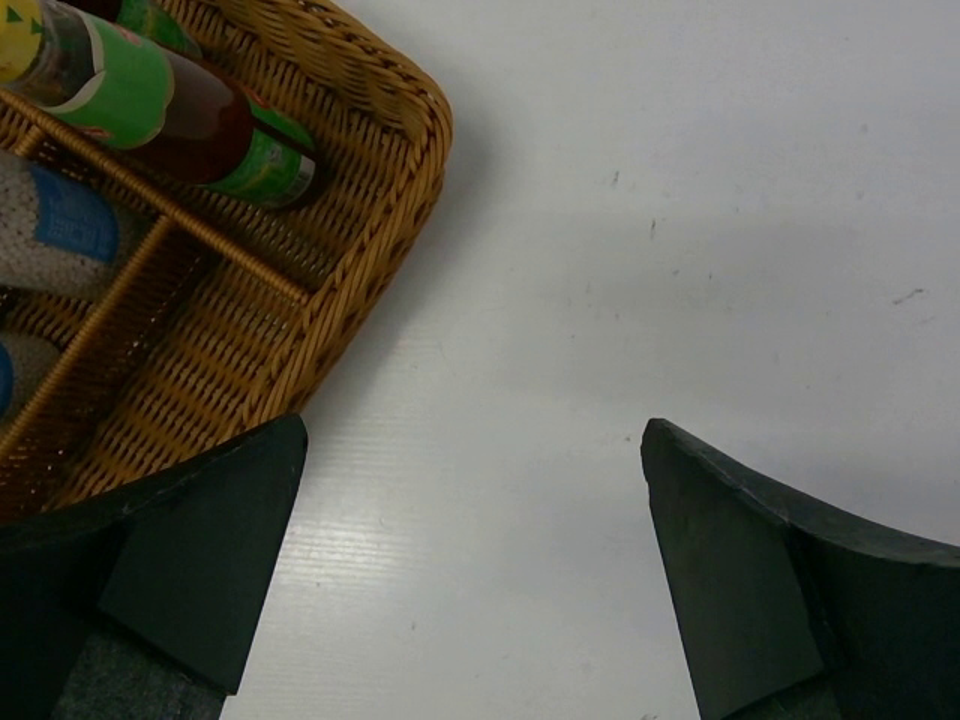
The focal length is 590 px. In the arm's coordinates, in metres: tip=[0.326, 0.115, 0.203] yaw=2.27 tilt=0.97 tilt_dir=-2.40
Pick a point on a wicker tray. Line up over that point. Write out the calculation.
Wicker tray: pixel (237, 300)
Where the gripper would land: (507, 419)
Offset right in the picture: about -0.156 m
Offset up in the picture: about 0.069 m
Picture right, in the arm's axes = (cos(yaw), sin(yaw)) = (cos(2.27), sin(2.27)) = (-0.644, 0.765)
Picture up, in the arm's axes = (-sin(yaw), cos(yaw)) = (-0.765, -0.644)
Move = offset right * picture right + offset up * picture up = -0.156 * (-0.644, 0.765) + 0.069 * (-0.765, -0.644) = (0.048, -0.164) m
New position = tip + move = (0.326, 0.115) + (0.048, -0.164) = (0.374, -0.049) m
Distance to move = sqrt(0.048^2 + (-0.164)^2) = 0.171 m
Lined up already (within 0.02 m)? 0.171 >= 0.02, so no
